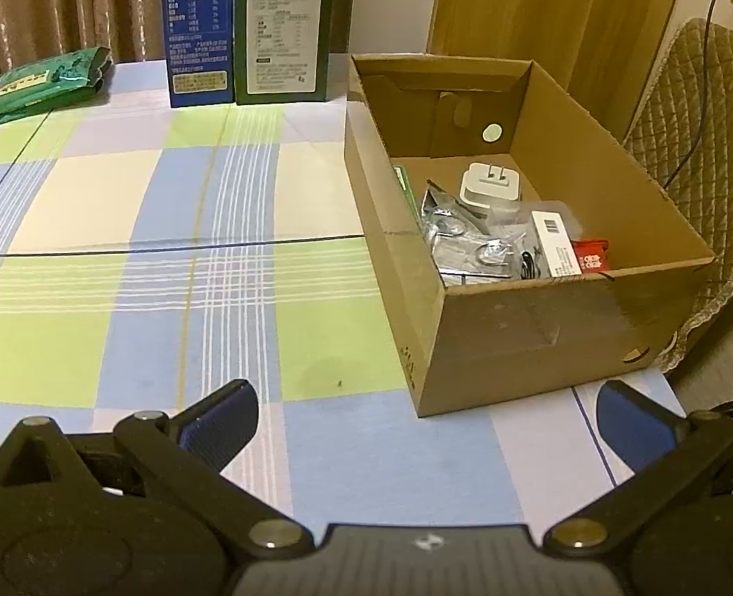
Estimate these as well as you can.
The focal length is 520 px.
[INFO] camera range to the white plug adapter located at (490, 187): 49.5 cm
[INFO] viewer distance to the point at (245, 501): 7.1 cm
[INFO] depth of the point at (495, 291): 26.8 cm
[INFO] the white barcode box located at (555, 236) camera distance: 39.7 cm
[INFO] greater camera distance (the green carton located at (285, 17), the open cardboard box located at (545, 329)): The green carton
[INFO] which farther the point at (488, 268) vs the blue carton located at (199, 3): The blue carton located at (199, 3)
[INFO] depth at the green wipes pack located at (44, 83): 57.6 cm
